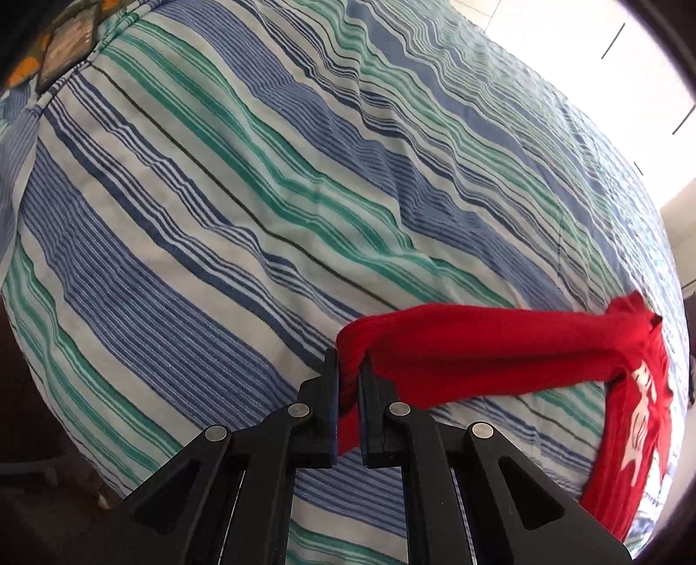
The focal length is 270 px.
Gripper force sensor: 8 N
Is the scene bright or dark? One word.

Bright

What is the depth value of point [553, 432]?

Somewhere near 14.4 centimetres.

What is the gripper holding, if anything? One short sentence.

It is holding the end of a garment's sleeve.

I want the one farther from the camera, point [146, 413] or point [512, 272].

Point [512, 272] is deeper.

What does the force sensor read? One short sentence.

The force sensor reads 8 N.

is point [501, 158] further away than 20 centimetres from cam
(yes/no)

Yes

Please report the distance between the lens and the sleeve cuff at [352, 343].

That's 11.6 centimetres.

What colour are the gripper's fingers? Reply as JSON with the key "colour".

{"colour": "black"}

